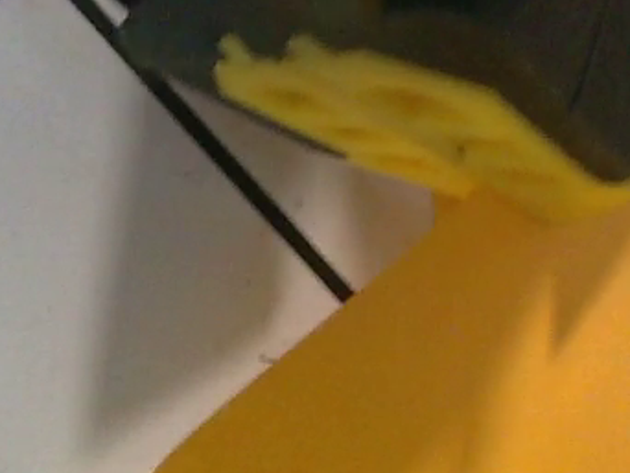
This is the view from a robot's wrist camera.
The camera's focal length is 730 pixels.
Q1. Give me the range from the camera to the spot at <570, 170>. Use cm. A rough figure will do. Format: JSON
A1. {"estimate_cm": 7}

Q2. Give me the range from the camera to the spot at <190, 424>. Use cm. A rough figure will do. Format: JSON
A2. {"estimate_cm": 12}

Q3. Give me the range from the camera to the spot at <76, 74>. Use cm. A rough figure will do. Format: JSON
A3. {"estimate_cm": 14}

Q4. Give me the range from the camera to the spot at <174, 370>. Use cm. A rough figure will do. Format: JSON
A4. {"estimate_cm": 12}

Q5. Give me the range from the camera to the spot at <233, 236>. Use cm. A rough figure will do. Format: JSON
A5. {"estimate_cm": 13}

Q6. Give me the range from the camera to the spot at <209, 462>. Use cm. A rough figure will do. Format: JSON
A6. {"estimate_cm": 11}

